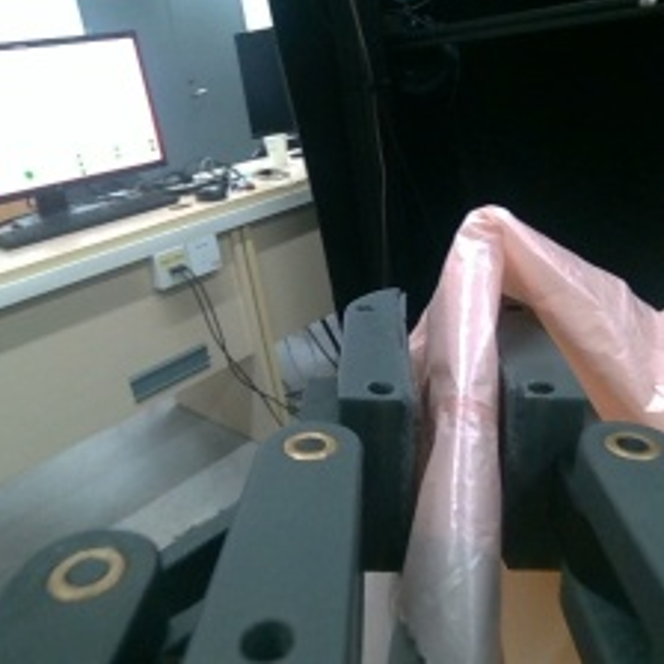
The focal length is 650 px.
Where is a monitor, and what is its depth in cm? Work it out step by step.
Location: (19, 120)
Edges: (7, 42), (21, 198)
Apparent size = √((21 − 7)² + (198 − 42)²) = 157 px
Real size ≈ 35.8 cm
Depth = focal length × real size / apparent size = 650 × 35.8 / 157 = 148.2 cm
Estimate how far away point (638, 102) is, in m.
1.177
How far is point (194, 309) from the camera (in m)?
1.558
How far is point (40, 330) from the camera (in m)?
1.295
